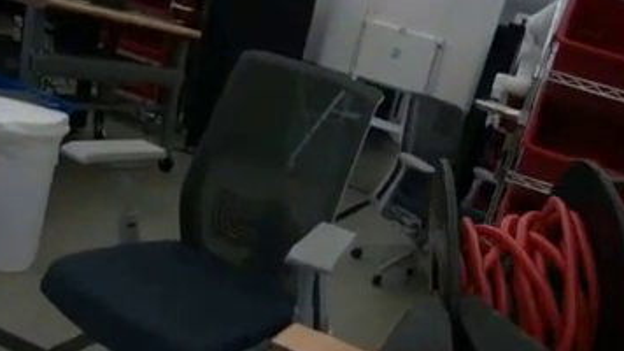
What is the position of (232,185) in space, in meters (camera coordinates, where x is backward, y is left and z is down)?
(-1.598, 0.210, 0.029)

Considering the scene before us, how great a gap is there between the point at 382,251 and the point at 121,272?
232.2cm

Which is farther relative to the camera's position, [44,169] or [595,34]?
[44,169]

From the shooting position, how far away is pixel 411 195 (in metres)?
3.192

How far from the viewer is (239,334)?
1.225 metres

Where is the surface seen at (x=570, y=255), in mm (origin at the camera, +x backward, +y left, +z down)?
(-117, -57, 17)

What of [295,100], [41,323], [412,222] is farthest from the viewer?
[412,222]

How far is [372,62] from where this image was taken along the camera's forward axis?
5.003 meters

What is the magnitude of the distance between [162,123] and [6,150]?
184.3 cm

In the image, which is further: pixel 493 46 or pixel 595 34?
pixel 493 46

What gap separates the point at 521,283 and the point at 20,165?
7.935ft

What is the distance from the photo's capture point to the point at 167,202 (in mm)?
3418

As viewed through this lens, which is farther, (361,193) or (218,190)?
(361,193)

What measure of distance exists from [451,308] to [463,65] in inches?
190.98

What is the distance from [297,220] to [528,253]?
1395 millimetres

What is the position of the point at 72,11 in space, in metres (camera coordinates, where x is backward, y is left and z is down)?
(-3.375, 1.267, -0.874)

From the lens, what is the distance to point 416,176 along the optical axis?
3.174m

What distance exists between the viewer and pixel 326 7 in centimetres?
517.2

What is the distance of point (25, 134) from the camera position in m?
2.209

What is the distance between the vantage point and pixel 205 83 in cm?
413.6

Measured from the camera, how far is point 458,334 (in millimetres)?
84

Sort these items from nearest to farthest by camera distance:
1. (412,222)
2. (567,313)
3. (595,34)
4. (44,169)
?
1. (567,313)
2. (595,34)
3. (44,169)
4. (412,222)

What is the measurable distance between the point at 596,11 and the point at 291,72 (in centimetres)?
101.4
